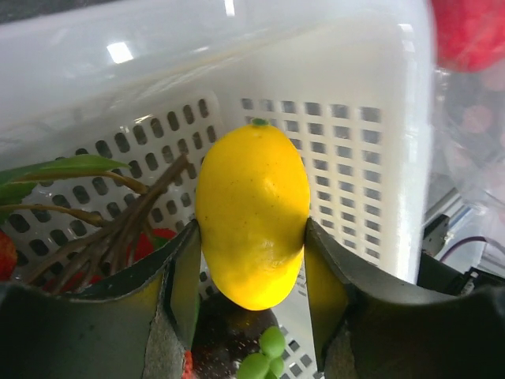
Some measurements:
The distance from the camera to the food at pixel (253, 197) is 5.0 inches.
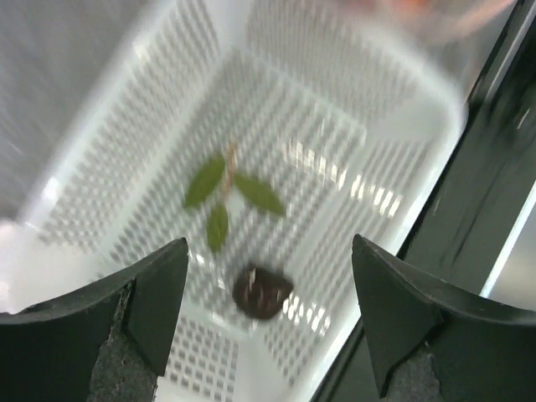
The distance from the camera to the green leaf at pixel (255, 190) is 14.0 inches.
